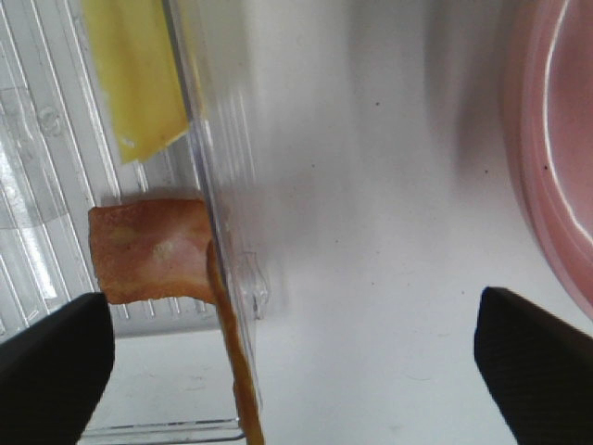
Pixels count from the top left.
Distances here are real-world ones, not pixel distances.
d(pixel (212, 65), pixel (330, 227)): 73 mm
pixel (290, 104) depth from viewpoint: 161 mm
pixel (245, 215) distance from lens: 176 mm
